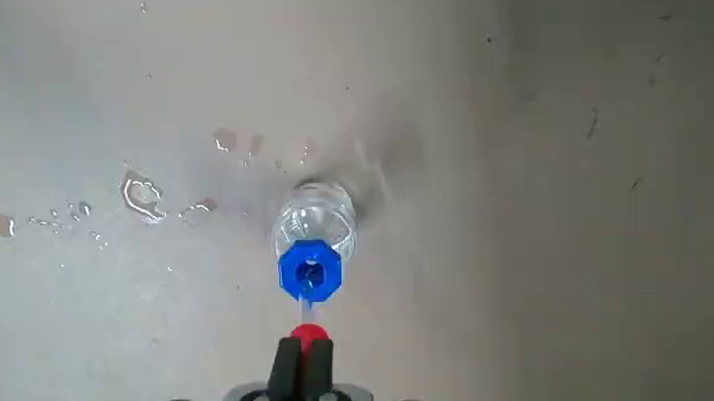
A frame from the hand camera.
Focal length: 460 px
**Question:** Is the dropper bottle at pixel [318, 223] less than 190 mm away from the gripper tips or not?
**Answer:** yes

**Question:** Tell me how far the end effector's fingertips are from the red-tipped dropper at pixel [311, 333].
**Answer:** roughly 0.012 m

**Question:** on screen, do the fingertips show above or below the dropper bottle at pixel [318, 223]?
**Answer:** below

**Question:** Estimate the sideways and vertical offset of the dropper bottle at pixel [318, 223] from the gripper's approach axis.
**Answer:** 0.001 m to the left; 0.024 m up

